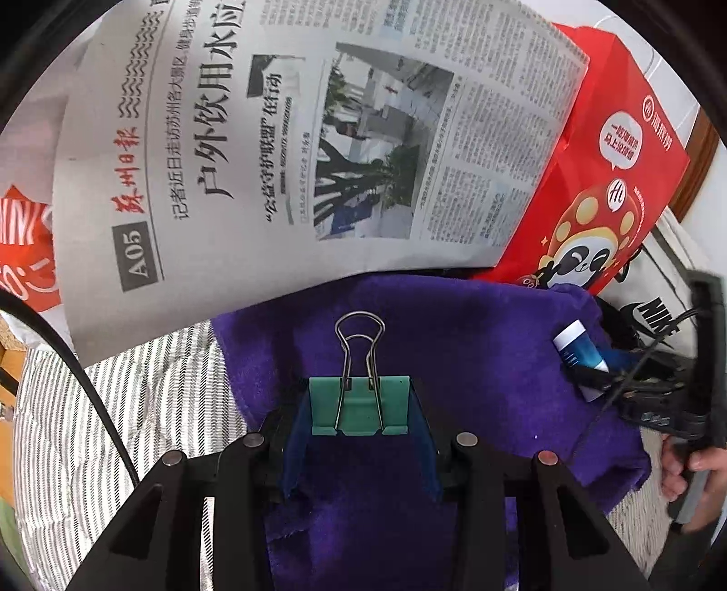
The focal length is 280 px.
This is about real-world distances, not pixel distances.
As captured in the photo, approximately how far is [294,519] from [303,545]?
28 mm

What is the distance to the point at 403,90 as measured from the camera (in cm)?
10.1

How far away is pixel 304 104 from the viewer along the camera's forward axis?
0.10m

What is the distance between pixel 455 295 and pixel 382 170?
10.9cm

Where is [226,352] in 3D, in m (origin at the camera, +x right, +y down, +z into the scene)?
(-0.070, 0.020, 0.135)

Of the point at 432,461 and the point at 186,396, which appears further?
the point at 186,396

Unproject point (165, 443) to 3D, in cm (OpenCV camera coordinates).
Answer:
(-11.8, 7.8, 12.6)

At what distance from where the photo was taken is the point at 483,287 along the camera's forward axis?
202 mm

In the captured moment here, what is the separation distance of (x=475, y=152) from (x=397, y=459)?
185 mm

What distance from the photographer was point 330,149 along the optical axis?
114 millimetres

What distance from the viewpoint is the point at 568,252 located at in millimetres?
200

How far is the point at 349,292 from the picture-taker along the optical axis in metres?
0.18

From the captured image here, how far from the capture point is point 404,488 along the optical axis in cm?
13.7

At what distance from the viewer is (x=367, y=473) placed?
139 mm

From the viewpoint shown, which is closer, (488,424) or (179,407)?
(179,407)

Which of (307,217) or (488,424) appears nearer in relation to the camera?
(307,217)

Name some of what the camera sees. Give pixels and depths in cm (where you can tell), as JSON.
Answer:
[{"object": "newspaper", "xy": [318, 137], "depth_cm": 10.9}, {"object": "striped sheet", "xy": [136, 410], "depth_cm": 13.0}, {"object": "purple towel", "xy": [476, 363], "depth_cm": 19.5}, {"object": "wire handles", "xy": [360, 344]}, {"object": "green binder clip", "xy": [360, 405], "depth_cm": 10.9}]
